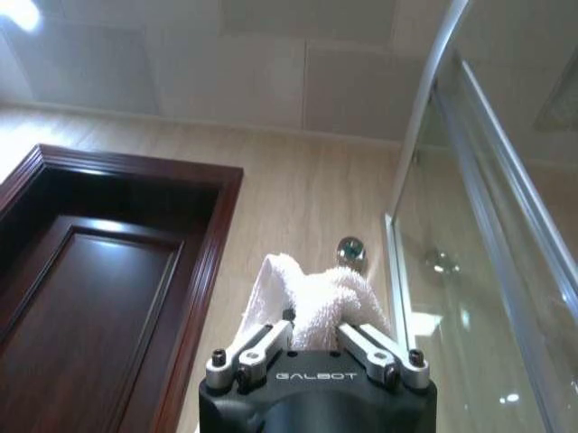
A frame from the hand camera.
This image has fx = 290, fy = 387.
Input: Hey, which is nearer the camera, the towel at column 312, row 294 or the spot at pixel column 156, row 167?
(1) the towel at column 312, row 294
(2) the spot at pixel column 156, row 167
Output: (1) the towel at column 312, row 294
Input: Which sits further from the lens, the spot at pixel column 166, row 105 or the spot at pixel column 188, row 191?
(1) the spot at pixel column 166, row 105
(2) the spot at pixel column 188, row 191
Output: (1) the spot at pixel column 166, row 105
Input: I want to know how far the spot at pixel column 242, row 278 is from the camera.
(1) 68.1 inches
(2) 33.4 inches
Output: (2) 33.4 inches
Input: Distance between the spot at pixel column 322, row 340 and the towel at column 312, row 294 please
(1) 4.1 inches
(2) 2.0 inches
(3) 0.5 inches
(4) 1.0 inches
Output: (4) 1.0 inches
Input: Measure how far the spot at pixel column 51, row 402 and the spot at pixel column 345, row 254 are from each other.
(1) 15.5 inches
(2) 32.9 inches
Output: (2) 32.9 inches
